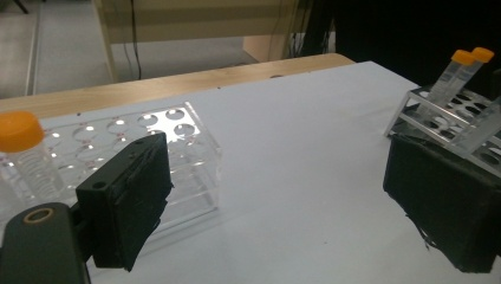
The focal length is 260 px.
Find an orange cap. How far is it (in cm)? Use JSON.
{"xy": [21, 131], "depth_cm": 12.4}
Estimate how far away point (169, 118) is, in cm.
22.6
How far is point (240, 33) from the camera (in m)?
1.621
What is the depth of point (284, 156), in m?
0.312
